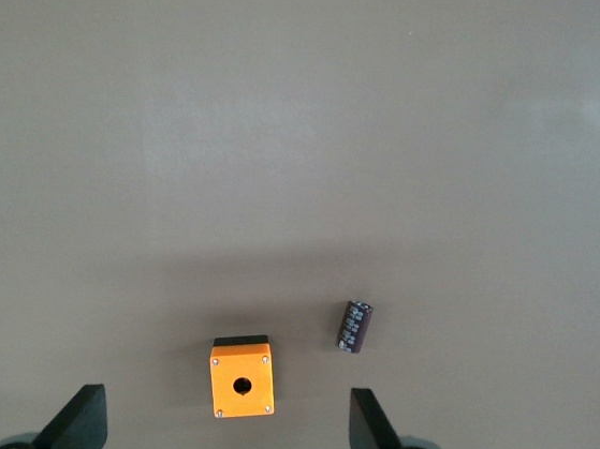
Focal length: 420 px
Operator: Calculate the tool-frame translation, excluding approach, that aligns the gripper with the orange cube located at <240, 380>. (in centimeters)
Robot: Left 0.9 centimetres / down 14.7 centimetres
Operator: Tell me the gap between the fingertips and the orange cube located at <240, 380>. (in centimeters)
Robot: About 36.7 centimetres
